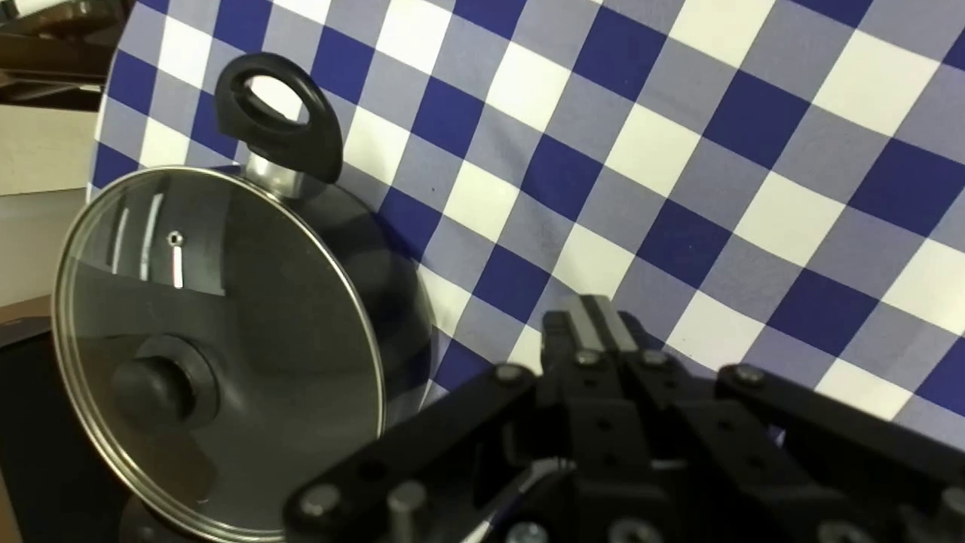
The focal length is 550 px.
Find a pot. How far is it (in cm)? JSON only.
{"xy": [243, 326], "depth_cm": 33.3}
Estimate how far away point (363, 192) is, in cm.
41.8
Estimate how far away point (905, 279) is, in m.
0.316
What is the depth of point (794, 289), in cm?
33.5
